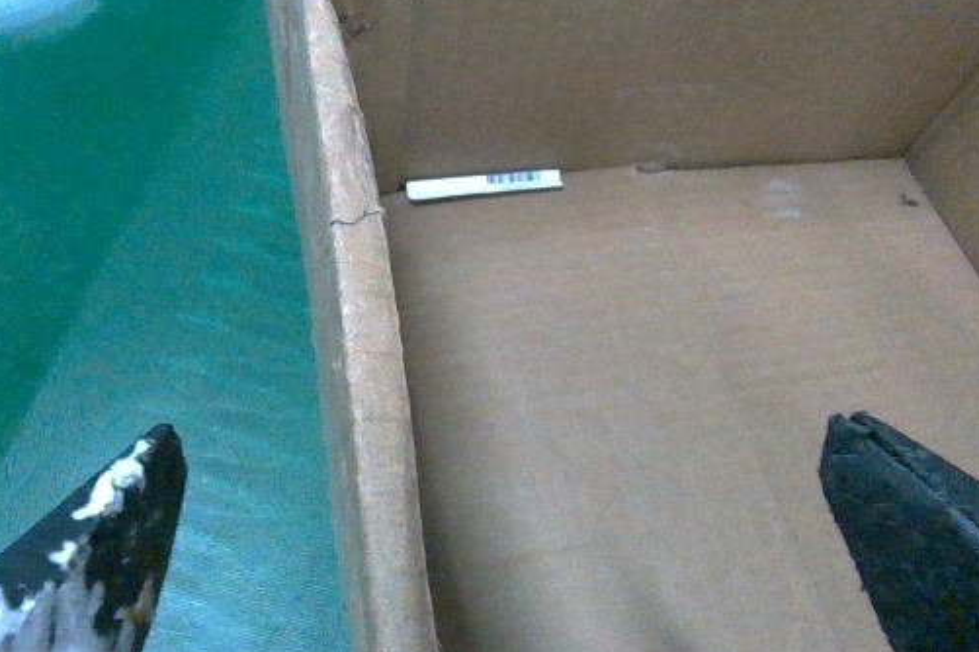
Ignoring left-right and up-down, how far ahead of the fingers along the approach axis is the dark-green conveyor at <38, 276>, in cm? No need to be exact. 21
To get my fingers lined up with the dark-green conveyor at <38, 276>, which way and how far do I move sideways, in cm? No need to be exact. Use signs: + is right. -18
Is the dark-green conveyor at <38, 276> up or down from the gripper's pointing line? down
